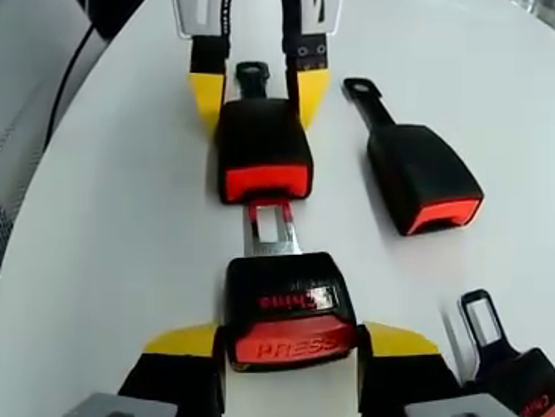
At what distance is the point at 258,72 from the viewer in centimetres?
25.7

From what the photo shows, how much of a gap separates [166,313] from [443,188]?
156 mm

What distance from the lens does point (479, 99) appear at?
0.281 m

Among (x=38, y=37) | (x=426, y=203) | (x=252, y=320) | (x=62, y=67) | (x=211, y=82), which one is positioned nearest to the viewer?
(x=252, y=320)

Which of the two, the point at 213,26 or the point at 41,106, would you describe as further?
the point at 41,106

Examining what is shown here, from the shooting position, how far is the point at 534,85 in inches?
12.97

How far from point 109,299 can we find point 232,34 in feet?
1.031

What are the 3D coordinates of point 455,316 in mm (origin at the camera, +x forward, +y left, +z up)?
(145, -94, -58)

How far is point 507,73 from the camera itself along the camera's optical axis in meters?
0.334

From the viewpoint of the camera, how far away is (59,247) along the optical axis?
15.5cm

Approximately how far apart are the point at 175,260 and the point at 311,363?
0.086 meters

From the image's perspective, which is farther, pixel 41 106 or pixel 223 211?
pixel 41 106

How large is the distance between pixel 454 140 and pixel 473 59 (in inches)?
8.41

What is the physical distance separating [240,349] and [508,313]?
151 mm

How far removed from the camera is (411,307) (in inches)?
5.85

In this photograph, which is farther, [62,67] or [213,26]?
[62,67]

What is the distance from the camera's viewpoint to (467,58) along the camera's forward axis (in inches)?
13.48

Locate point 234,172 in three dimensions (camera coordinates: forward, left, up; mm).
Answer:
(161, 22, 18)

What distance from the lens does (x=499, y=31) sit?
46.0 cm

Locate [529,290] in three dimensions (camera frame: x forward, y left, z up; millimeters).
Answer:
(152, -159, -55)

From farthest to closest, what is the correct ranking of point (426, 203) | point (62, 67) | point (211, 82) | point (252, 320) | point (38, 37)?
point (62, 67) → point (38, 37) → point (211, 82) → point (426, 203) → point (252, 320)

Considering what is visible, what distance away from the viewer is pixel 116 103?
0.789 ft

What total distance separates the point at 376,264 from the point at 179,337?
11.0 cm
